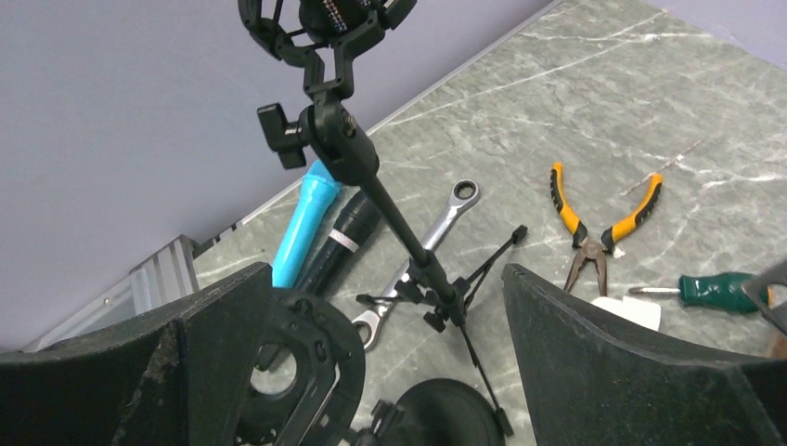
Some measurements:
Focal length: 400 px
If I crop a thin strip at a time from the left side, which of the pliers @ column 591, row 250 or the wrench @ column 466, row 190 stays in the picture longer? the pliers
Which way, right or left, would I slide the gripper in a photo edit to move it toward the pliers @ column 591, row 250? right
Sorting the wrench @ column 466, row 190 and the green screwdriver @ column 712, row 292 by pixel x in descending order, which comes first, the wrench @ column 466, row 190 or the green screwdriver @ column 712, row 292? the green screwdriver
